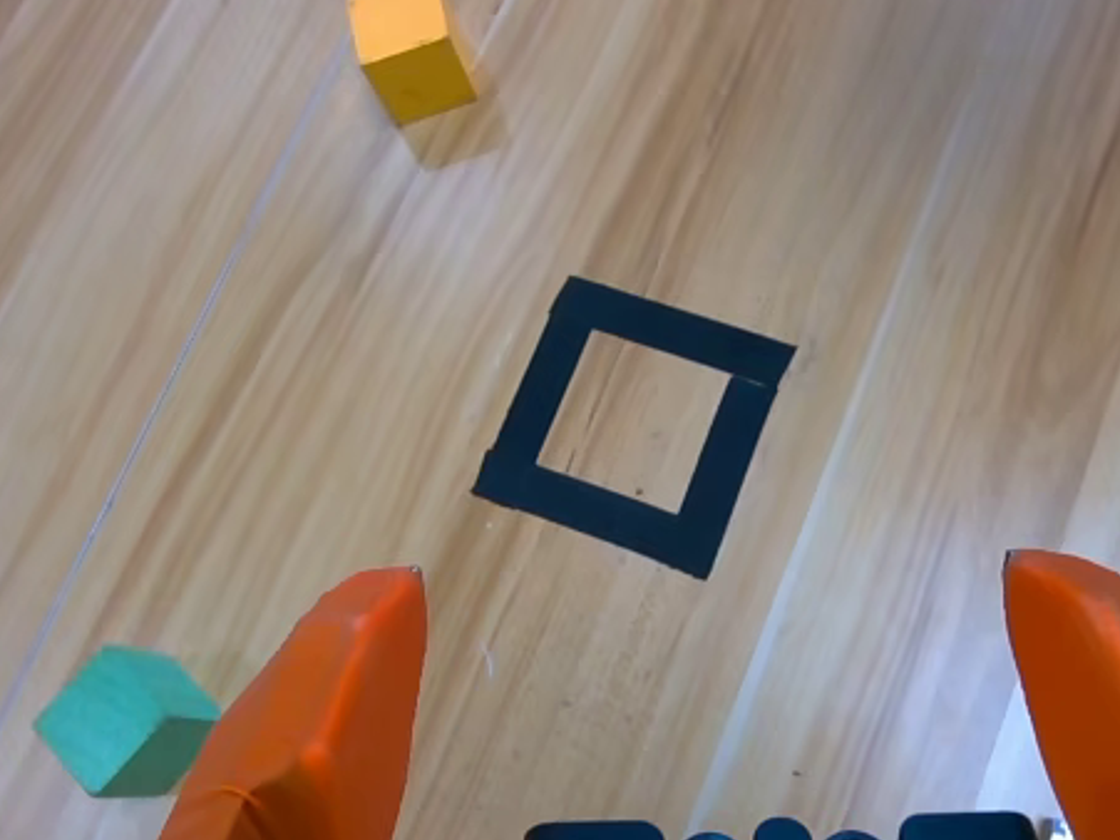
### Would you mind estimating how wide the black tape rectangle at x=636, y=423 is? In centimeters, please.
10.1cm

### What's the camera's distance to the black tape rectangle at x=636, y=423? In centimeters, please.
39.5cm

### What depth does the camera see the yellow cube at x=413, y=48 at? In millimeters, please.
406mm

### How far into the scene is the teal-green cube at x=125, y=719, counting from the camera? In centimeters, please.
35.4cm

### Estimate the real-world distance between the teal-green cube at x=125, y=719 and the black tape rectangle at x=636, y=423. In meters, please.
0.221m

